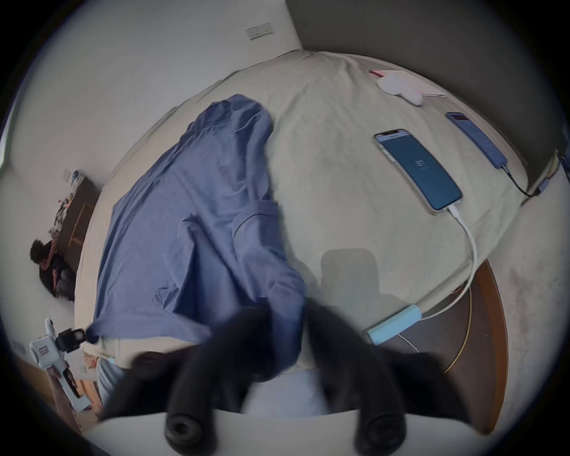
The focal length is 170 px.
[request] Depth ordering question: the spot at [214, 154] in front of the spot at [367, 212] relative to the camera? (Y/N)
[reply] N.
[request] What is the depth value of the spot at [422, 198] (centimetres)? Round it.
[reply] 15cm.
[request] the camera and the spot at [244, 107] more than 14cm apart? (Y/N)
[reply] Y.
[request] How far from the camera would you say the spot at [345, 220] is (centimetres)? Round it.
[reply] 17cm.
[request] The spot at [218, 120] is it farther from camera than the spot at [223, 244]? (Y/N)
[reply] Y.
